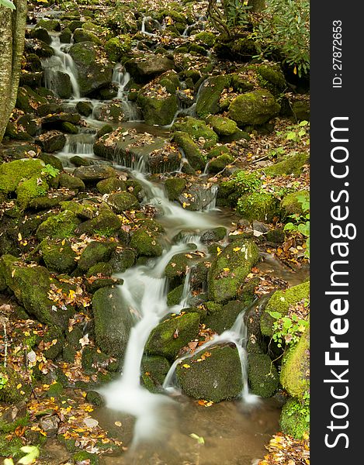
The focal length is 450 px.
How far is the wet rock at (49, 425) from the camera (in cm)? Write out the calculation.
Endpoints: (49, 414), (49, 436)
Actual size ≈ 26.4 cm
Size in the image = 436 - 414 = 22 px
Depth = focal length * actual size / size in the image = 450 * 26.4 / 22 = 540.0 cm
